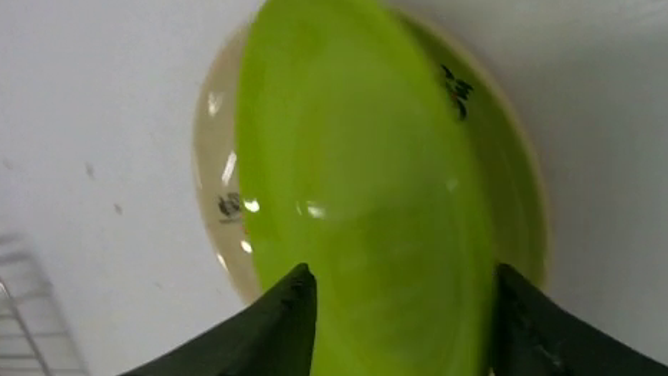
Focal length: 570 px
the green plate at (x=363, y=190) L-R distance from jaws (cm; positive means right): -1.1
